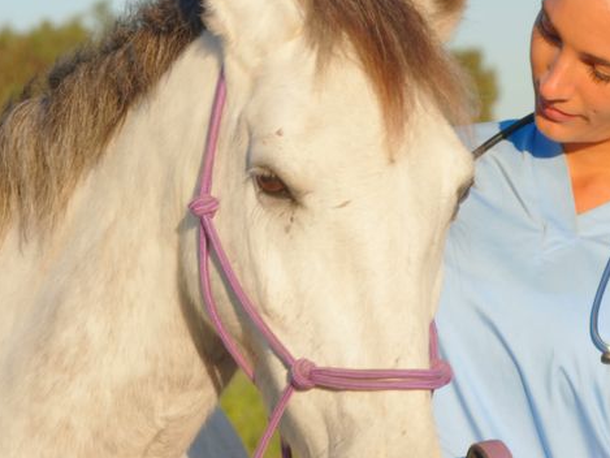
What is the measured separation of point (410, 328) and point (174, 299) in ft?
1.50

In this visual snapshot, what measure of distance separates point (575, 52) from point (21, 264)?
3.56 ft

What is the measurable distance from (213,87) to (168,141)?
13cm

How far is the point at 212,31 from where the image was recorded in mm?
2067

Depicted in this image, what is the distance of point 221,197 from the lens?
200cm

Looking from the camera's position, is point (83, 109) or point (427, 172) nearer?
point (427, 172)

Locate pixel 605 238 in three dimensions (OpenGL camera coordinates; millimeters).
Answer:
(536, -17, -2299)

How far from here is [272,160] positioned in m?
1.88

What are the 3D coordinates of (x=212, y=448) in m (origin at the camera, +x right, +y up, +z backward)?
(-0.20, -0.48, -2.76)

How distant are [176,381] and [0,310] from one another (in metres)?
0.43

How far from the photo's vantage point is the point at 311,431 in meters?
1.93

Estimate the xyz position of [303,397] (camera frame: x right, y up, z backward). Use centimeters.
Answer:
(0, -25, -191)

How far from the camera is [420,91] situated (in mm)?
1988

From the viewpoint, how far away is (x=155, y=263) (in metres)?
2.14

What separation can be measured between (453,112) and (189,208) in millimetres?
466

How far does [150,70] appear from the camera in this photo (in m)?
2.23

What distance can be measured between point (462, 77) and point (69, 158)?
0.73 meters

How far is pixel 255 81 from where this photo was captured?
6.62 ft

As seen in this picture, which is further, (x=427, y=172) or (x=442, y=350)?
(x=442, y=350)

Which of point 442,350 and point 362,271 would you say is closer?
point 362,271

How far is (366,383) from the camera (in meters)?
1.82
